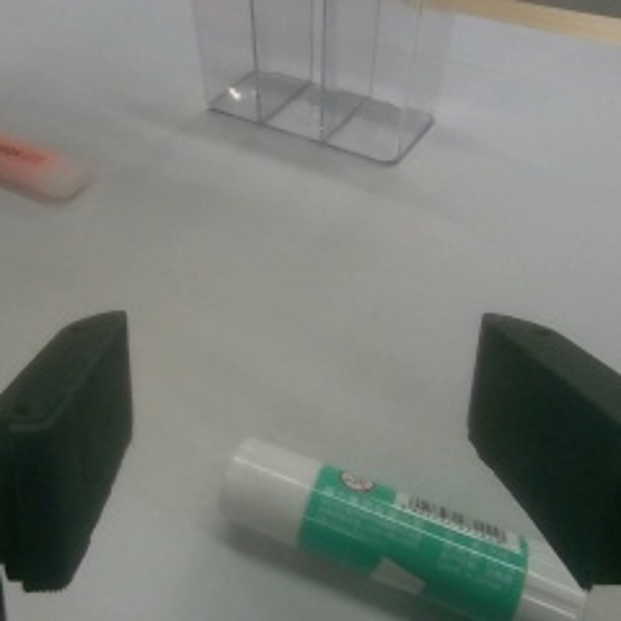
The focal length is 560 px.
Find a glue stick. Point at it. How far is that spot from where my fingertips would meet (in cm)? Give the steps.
Where the fingertips would meet: pixel (294, 343), depth ≈ 11.2 cm
Glue stick: pixel (423, 549), depth ≈ 14.4 cm
Ahead = object depth - fingertip depth = 14.4 - 11.2 = 3.2 cm
Right of the fingertips ≈ 3.6 cm
Down from the fingertips ≈ 5.5 cm
Total distance = sqrt(ahead^2 + right^2 + down^2) = sqrt(3.2^2 + 3.6^2 + 5.5^2) = 7.3 cm
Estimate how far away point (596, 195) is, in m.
0.271
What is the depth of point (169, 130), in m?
0.334
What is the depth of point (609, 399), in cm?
7.0
